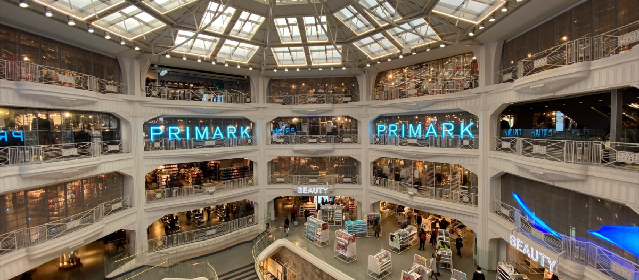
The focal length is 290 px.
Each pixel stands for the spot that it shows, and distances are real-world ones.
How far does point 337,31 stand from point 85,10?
13530 millimetres

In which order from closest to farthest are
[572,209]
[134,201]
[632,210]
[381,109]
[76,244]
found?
[632,210] < [572,209] < [76,244] < [134,201] < [381,109]

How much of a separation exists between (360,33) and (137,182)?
17.8 m

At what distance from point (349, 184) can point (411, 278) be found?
1134 centimetres

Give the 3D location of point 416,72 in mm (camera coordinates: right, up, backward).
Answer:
(7383, 5166, -21812)

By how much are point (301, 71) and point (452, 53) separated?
1146cm

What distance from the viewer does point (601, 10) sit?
35.6 feet

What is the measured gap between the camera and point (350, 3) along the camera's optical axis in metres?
16.4

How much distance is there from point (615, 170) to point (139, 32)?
2238cm

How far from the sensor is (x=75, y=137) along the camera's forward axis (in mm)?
16172

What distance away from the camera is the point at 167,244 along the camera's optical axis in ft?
64.9

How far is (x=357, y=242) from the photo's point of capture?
65.6 ft

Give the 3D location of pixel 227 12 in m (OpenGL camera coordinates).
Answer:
(-5.54, 7.67, -17.12)

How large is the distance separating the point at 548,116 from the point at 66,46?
2624 centimetres

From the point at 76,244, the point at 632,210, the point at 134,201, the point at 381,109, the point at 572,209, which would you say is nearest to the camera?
the point at 632,210

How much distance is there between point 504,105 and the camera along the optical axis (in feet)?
51.1

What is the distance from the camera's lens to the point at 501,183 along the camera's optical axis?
16.5 metres

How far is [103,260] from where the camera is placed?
18.6 m

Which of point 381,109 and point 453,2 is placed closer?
point 453,2

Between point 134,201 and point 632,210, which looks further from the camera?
point 134,201

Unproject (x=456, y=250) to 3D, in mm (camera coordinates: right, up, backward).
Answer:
(9126, -7401, -19078)

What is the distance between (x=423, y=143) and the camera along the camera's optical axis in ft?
68.1

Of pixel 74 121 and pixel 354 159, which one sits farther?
pixel 354 159
